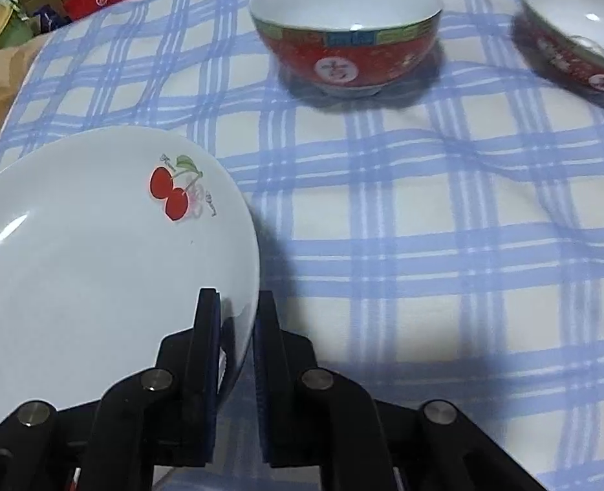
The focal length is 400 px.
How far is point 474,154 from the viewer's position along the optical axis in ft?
0.626

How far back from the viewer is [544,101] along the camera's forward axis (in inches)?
7.46

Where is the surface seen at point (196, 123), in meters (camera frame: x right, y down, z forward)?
(-0.066, -0.078, 0.240)

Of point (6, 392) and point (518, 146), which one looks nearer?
point (6, 392)

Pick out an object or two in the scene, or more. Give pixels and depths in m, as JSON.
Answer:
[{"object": "plate", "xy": [81, 282], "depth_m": 0.165}]

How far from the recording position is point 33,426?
0.058m

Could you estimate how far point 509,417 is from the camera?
0.145 m

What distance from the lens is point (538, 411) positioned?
0.142 metres

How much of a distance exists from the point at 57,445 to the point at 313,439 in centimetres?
5.1

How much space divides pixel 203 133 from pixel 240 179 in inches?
1.82

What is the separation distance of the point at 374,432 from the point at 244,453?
11.5cm

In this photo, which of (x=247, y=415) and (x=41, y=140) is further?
(x=41, y=140)

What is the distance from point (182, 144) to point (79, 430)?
4.76 inches

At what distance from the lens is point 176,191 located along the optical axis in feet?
0.525

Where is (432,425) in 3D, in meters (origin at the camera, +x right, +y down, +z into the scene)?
(0.027, 0.036, 0.071)

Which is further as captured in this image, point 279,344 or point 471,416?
point 471,416

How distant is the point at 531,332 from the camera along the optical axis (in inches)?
6.12

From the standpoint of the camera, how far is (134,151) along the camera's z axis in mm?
168
